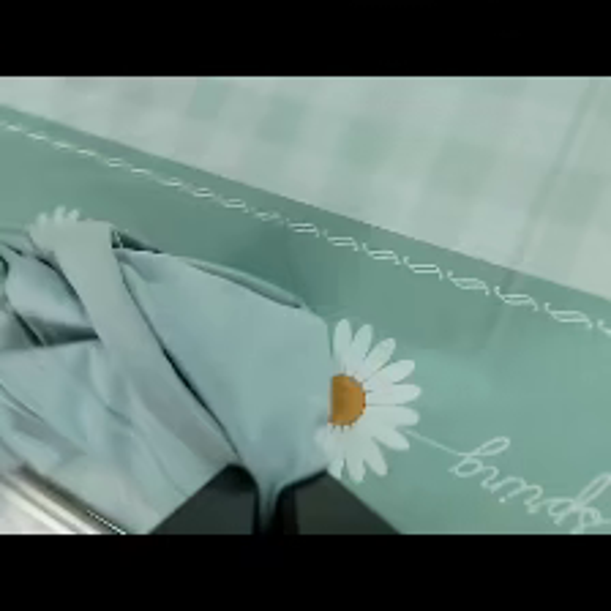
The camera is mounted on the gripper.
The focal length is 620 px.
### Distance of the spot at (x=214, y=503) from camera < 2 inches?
No

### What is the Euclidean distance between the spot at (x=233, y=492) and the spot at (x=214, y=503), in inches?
0.3

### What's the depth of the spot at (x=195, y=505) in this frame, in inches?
5.7

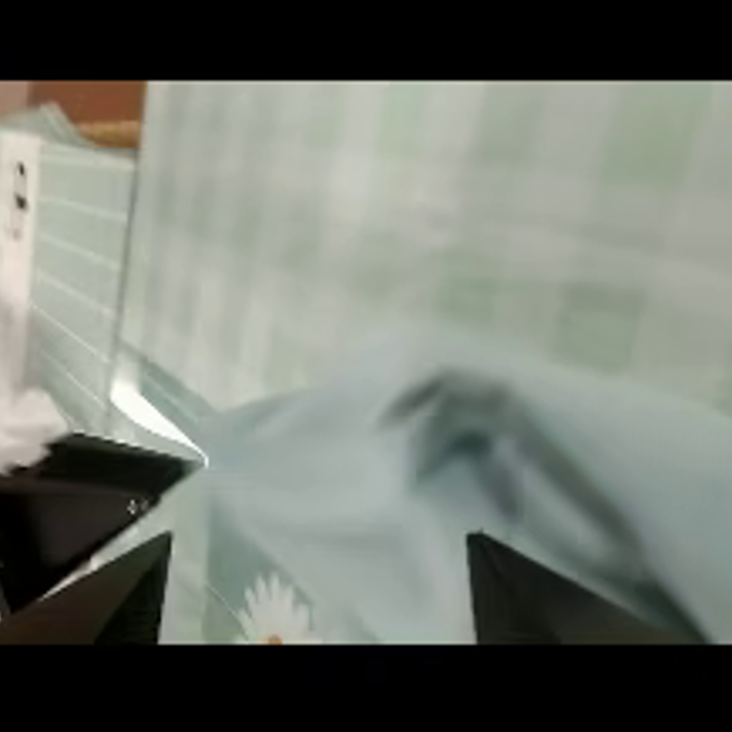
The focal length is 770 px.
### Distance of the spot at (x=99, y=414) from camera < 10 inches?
No

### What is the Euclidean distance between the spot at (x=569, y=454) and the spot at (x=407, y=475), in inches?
4.1

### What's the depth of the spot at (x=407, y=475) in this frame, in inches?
16.1

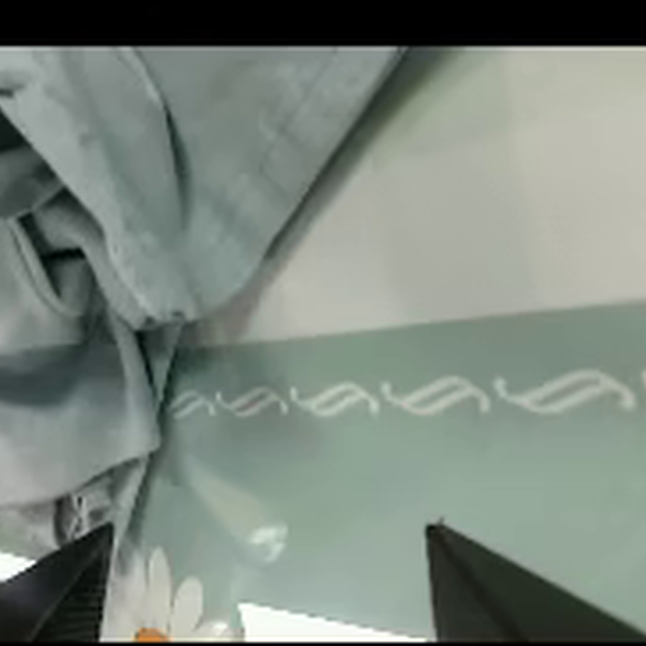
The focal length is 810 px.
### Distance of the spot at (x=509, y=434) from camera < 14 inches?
Yes

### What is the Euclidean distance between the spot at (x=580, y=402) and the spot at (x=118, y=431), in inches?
6.9

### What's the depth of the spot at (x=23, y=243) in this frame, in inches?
10.6

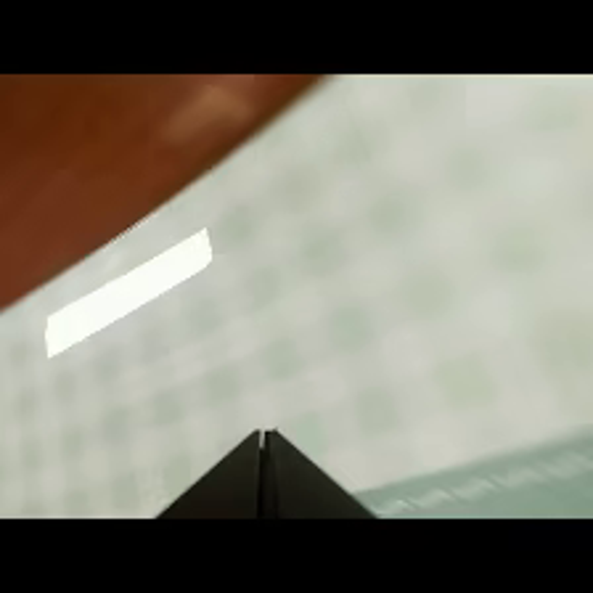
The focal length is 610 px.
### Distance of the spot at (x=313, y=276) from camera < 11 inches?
No

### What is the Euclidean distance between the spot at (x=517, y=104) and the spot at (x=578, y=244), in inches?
5.2

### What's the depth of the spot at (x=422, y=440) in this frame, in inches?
19.6

